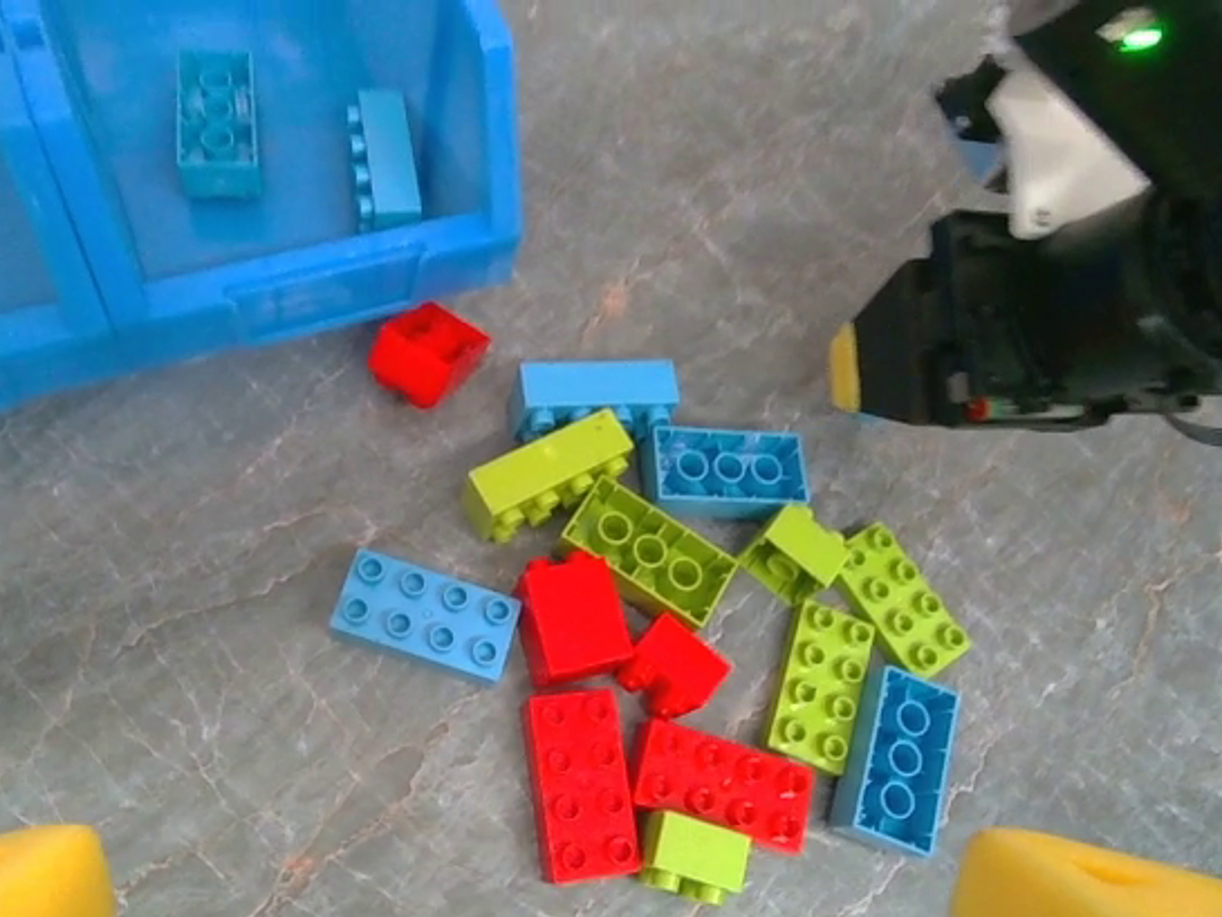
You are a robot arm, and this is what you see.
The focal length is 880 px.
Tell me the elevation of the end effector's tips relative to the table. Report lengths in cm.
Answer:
approx. 23.1 cm
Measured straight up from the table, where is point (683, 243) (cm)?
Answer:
approx. 0.0 cm
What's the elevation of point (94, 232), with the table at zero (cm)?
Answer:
approx. 8.3 cm
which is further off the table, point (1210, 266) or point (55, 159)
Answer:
point (1210, 266)
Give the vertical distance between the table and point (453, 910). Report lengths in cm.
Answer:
approx. 0.0 cm
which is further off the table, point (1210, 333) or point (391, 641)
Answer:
point (1210, 333)
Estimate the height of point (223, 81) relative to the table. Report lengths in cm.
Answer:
approx. 2.4 cm
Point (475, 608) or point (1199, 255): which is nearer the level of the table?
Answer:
point (475, 608)
